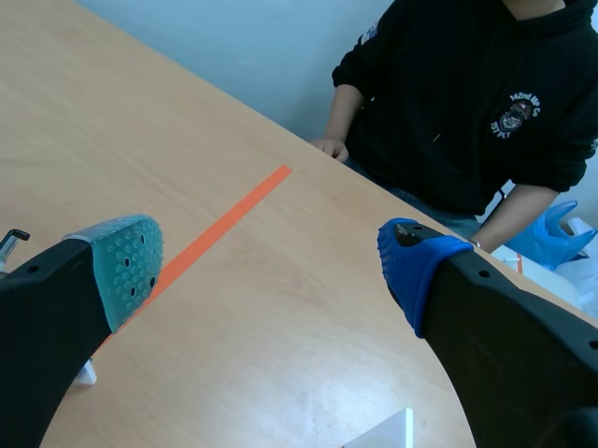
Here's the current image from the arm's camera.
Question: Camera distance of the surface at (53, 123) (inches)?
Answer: 19 inches

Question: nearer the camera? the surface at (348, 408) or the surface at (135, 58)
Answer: The surface at (348, 408)

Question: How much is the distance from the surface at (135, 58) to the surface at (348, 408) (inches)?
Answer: 26 inches

